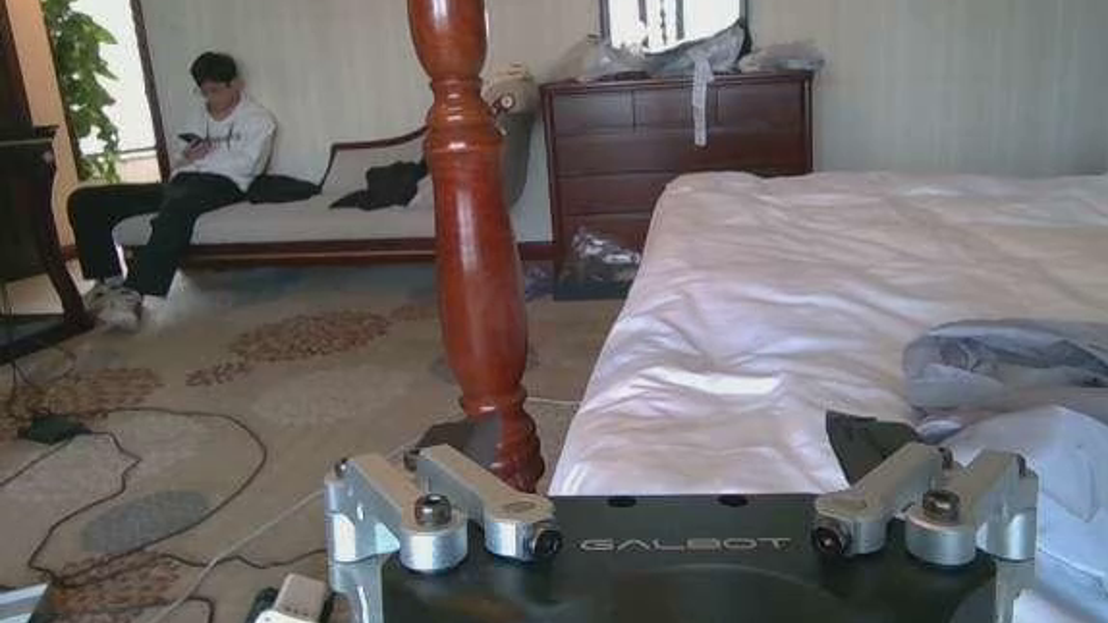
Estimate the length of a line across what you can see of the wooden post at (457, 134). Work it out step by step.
Real span ≈ 7.4 cm
Edge pixels: (426, 139), (497, 130)
Span in the image = sqrt((497 - 426)^2 + (139 - 130)^2) = 72 px
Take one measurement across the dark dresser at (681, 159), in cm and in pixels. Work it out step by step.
Real span ≈ 115.3 cm
Edge pixels: (550, 171), (811, 148)
Span in the image = sqrt((811 - 550)^2 + (171 - 148)^2) = 262 px
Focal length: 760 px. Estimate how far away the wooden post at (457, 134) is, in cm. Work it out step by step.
Distance = focal length * real span / span in the image = 760 * 7.4 / 72 = 78.1 cm
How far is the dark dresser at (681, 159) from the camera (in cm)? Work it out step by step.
Distance = focal length * real span / span in the image = 760 * 115.3 / 262 = 334.5 cm
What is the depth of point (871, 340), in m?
0.73
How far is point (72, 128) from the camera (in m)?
4.51
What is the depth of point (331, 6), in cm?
385.4
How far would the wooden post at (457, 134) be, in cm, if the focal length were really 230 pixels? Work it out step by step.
Distance = focal length * real span / span in the image = 230 * 7.4 / 72 = 23.6 cm
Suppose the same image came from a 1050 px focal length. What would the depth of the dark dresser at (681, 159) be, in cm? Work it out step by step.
Distance = focal length * real span / span in the image = 1050 * 115.3 / 262 = 462.1 cm
